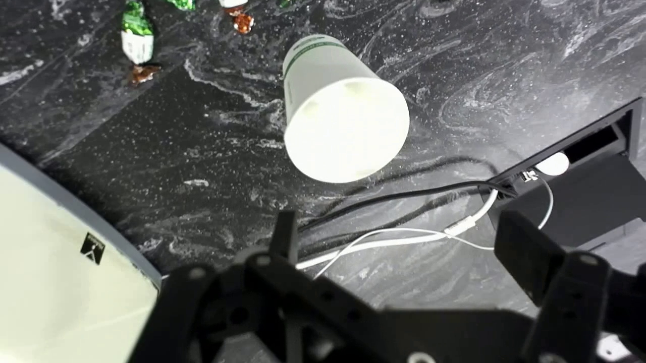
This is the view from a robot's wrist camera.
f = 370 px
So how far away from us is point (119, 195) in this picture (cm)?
about 37.3 centimetres

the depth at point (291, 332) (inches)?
about 3.8 inches

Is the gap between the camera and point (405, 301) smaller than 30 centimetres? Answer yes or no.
no

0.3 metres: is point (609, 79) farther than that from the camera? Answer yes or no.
yes

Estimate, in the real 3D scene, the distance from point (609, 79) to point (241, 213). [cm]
about 45.8 centimetres

